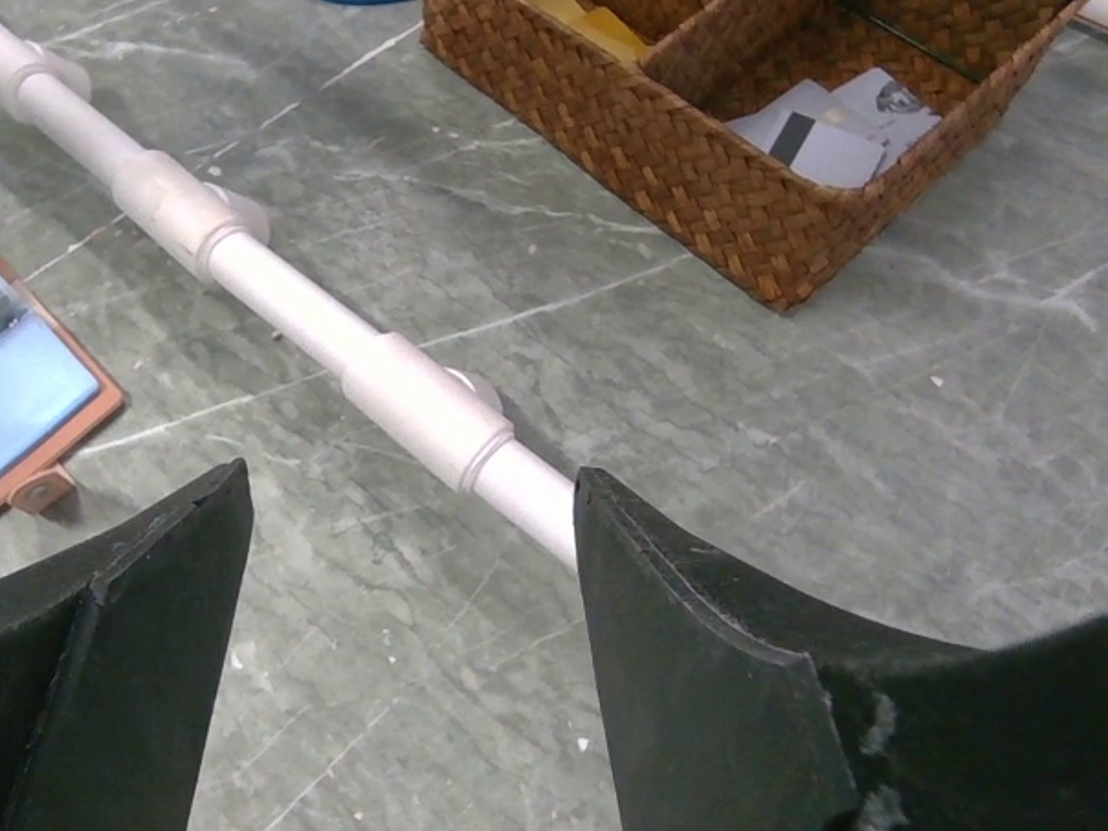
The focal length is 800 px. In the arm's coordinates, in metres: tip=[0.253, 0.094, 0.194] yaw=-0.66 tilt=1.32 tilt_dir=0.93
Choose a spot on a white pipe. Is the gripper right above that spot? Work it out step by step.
White pipe: at (432, 404)
Spot straight below the gripper: (459, 640)
Gap right in the picture: about -0.007 m
Gap up in the picture: about 0.076 m
Picture right, in the arm's axes = (cos(yaw), sin(yaw)) = (cos(-0.66), sin(-0.66)) = (0.790, -0.613)
Picture up, in the arm's axes = (-sin(yaw), cos(yaw)) = (0.613, 0.790)
Move = gap right * picture right + gap up * picture up = -0.007 * (0.790, -0.613) + 0.076 * (0.613, 0.790) = (0.041, 0.064) m
Target = tip + move = (0.253, 0.094) + (0.041, 0.064) = (0.294, 0.158) m
Distance to move = sqrt(0.041^2 + 0.064^2) = 0.076 m
Lined up (within 0.02 m)? 0.076 >= 0.02, so no
